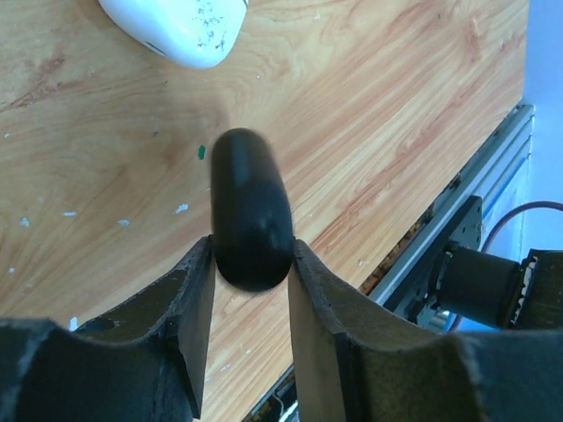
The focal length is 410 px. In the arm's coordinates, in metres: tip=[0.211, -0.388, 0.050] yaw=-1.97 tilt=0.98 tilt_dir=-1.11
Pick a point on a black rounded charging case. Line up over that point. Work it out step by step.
Black rounded charging case: at (251, 210)
Going straight down, the gripper lands at: (187, 225)
Gap right in the image ~ -0.020 m, ignoring height (the point only appears right of the landing spot because of the viewpoint)
Gap up in the image ~ 0.021 m
Image right, in the arm's axes = (cos(yaw), sin(yaw)) = (cos(-1.97), sin(-1.97)) = (-0.389, -0.921)
Image up, in the arm's axes = (-sin(yaw), cos(yaw)) = (0.921, -0.389)
Move = gap right * image right + gap up * image up = -0.020 * (-0.389, -0.921) + 0.021 * (0.921, -0.389) = (0.027, 0.010) m
Target = tip + move = (0.211, -0.388) + (0.027, 0.010) = (0.238, -0.378) m
Distance to move = sqrt(0.027**2 + 0.010**2) = 0.029 m
Already lined up (within 0.02 m)? 0.029 >= 0.02, so no
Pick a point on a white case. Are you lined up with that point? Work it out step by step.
White case: at (174, 7)
Going straight down, the gripper lands at: (187, 225)
Gap right in the image ~ -0.021 m
Gap up in the image ~ 0.081 m
Image right, in the arm's axes = (cos(yaw), sin(yaw)) = (cos(-1.97), sin(-1.97)) = (-0.389, -0.921)
Image up, in the arm's axes = (-sin(yaw), cos(yaw)) = (0.921, -0.389)
Move = gap right * image right + gap up * image up = -0.021 * (-0.389, -0.921) + 0.081 * (0.921, -0.389) = (0.083, -0.012) m
Target = tip + move = (0.211, -0.388) + (0.083, -0.012) = (0.294, -0.400) m
Distance to move = sqrt(0.083**2 + (-0.012)**2) = 0.084 m
Lined up (within 0.02 m)? 0.084 >= 0.02, so no
